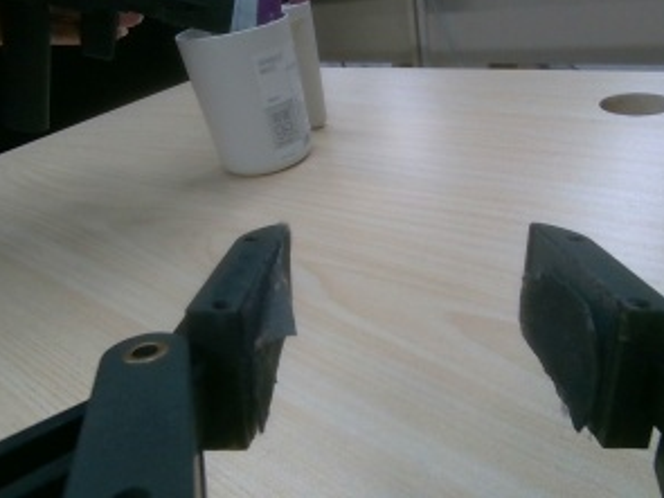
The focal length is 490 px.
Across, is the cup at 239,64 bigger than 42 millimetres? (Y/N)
Y
